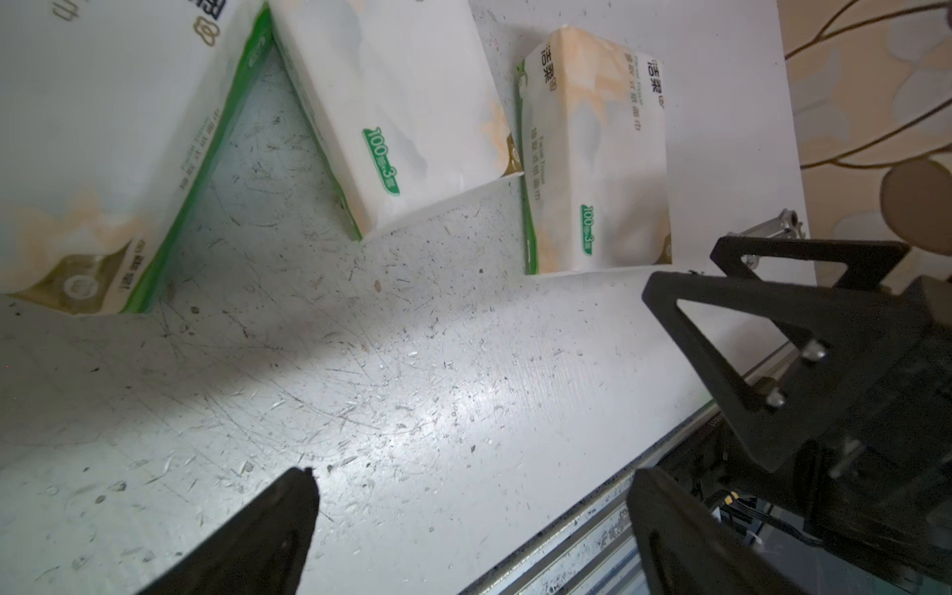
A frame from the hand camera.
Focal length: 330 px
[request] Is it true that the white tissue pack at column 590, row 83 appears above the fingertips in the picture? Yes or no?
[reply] Yes.
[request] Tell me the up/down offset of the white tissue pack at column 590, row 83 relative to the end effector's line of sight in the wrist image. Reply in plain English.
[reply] 0.104 metres up.
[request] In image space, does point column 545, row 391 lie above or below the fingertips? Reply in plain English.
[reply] Point column 545, row 391 appears above the fingertips in the camera image.
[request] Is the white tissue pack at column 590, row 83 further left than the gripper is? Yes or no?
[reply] No
